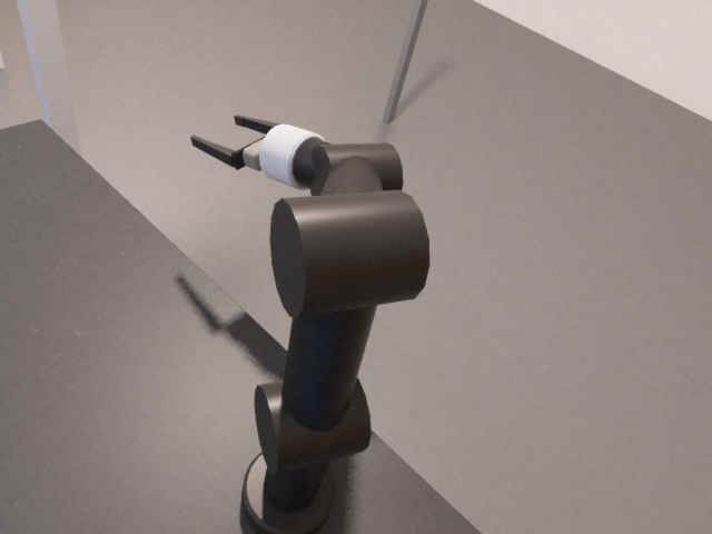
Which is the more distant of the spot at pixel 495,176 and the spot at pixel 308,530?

The spot at pixel 495,176.

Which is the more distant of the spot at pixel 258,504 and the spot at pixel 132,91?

The spot at pixel 132,91.

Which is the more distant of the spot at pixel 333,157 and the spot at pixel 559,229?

The spot at pixel 559,229.

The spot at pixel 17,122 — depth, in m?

Around 2.19 m.

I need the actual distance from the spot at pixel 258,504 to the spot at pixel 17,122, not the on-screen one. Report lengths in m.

Around 2.22 m.

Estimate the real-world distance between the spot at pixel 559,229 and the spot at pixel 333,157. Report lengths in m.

Around 2.11 m.

